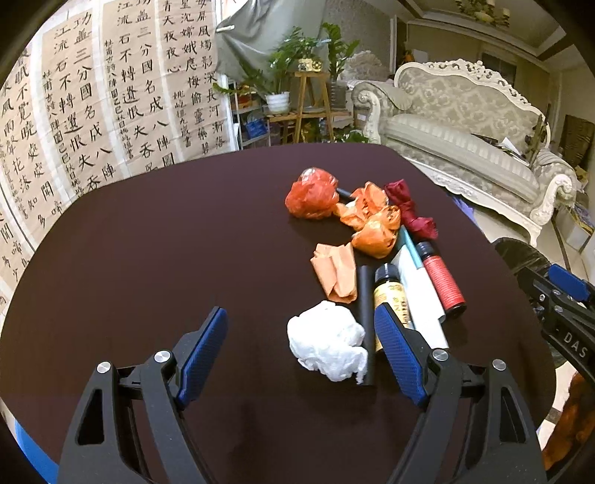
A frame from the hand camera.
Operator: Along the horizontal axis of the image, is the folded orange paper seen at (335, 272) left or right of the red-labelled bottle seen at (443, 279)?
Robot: Left.
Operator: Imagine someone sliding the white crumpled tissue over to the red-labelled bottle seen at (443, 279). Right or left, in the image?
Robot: Right.
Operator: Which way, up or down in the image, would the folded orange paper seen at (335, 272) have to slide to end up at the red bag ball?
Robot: Up.
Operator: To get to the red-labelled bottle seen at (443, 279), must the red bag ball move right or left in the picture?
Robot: Right.
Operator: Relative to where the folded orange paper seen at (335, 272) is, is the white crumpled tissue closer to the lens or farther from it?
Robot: Closer.
